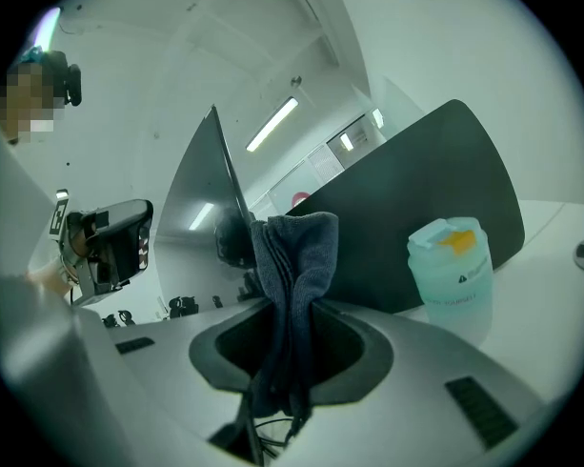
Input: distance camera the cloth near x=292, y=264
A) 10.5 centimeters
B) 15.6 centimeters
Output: A)
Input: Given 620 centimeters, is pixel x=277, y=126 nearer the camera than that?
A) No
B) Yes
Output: B)
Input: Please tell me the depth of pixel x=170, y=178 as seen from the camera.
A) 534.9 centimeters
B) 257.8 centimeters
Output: B)
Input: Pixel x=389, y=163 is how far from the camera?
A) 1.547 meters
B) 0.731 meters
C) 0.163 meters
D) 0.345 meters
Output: C)
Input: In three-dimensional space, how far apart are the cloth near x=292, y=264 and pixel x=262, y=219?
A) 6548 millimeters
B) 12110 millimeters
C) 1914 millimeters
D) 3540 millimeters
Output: D)
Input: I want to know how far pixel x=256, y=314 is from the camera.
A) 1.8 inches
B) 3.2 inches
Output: B)
